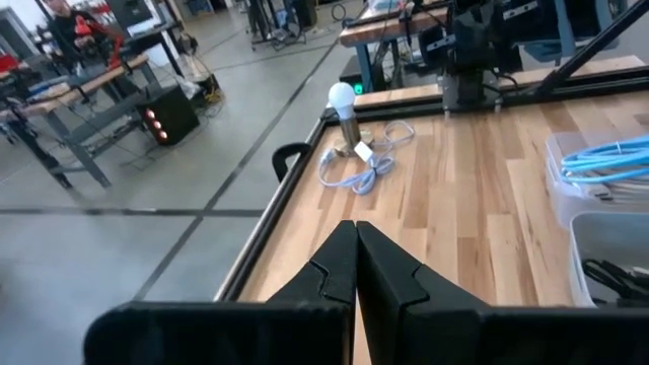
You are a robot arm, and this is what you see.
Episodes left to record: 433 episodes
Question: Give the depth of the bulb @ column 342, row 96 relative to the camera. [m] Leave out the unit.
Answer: 0.70

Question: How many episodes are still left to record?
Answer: There are 433 episodes left to record.

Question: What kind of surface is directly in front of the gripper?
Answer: It is a wooden tabletop with a striped, butcher-block look.

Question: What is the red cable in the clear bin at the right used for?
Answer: The cable in that bin is blue, not red.

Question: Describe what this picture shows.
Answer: A black gripper points over a wooden workbench holding a lamp with a white bulb and a pale cord, with plastic bins of cables at the right and other workstations on a grey floor behind.

